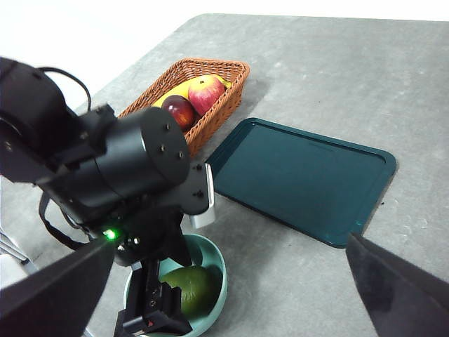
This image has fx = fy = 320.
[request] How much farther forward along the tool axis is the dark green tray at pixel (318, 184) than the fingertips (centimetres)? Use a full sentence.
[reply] The forward distance from the fingertips along the approach axis to the dark green tray at pixel (318, 184) is 30.4 centimetres.
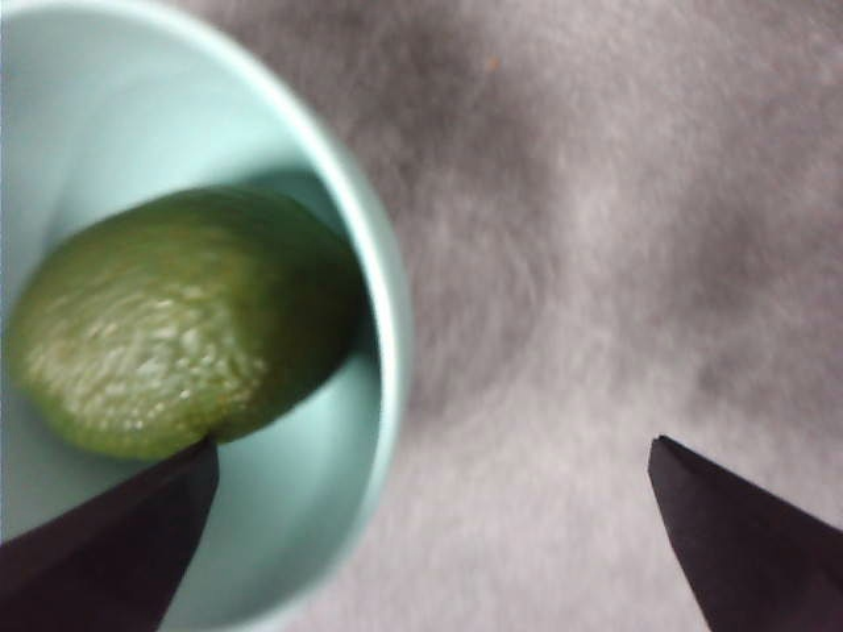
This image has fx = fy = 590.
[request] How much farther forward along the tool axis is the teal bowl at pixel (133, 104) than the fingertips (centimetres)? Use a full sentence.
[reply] The forward distance from the fingertips along the approach axis to the teal bowl at pixel (133, 104) is 3.1 centimetres.
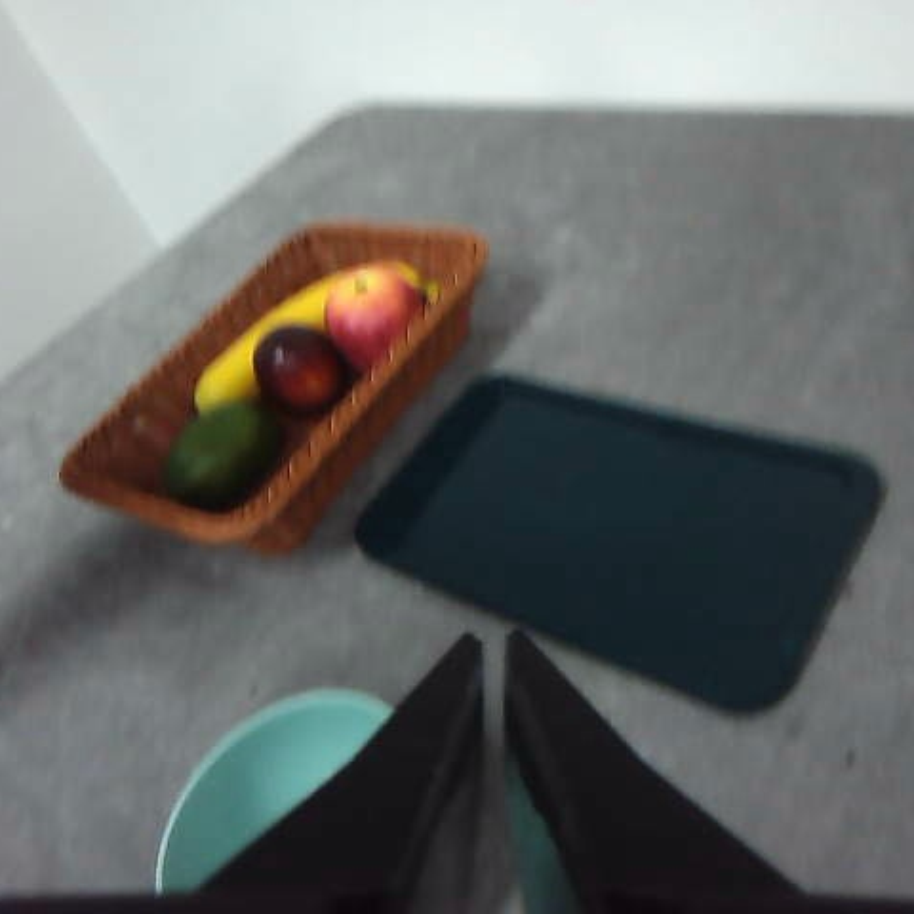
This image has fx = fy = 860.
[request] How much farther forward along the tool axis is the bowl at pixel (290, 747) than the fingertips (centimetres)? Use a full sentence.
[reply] The forward distance from the fingertips along the approach axis to the bowl at pixel (290, 747) is 21.5 centimetres.
